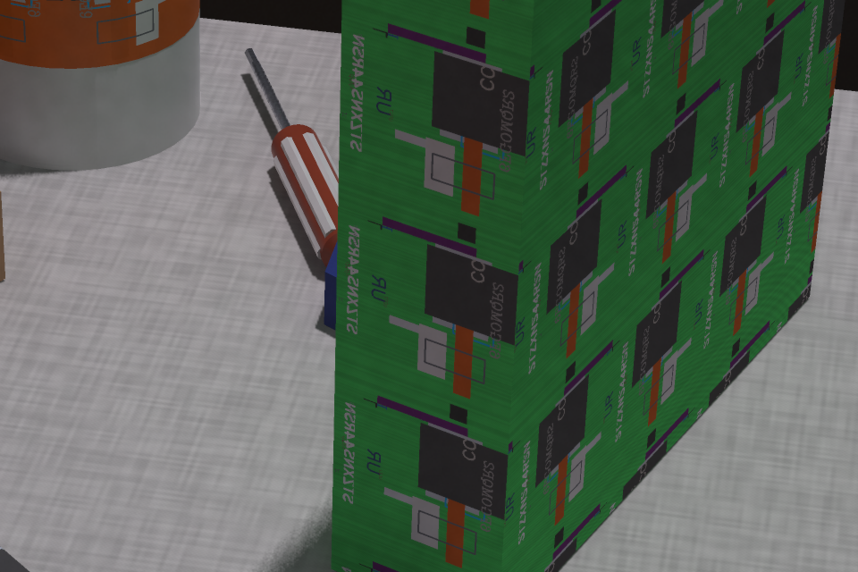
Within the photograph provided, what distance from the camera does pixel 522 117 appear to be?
772mm

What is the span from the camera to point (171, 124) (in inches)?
42.38

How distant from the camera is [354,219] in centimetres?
81.7

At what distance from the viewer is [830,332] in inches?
39.23

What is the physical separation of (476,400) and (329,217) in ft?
0.659

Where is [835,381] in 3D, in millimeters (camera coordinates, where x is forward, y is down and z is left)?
(974, 30, -128)

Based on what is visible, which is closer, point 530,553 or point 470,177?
point 470,177

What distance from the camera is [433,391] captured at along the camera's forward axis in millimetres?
832

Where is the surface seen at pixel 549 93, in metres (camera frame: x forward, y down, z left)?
(0.778, -0.048, -0.030)

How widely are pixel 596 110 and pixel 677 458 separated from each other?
0.539 ft

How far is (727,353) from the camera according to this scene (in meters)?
0.958

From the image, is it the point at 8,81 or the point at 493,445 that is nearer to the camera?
the point at 493,445

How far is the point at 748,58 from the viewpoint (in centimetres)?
89.5

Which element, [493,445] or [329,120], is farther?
[329,120]

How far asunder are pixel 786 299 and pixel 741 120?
105 mm

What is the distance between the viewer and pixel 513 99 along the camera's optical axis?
771mm

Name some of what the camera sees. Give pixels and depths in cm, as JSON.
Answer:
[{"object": "screwdriver", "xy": [304, 172], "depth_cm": 103.6}]

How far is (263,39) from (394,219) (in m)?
0.350
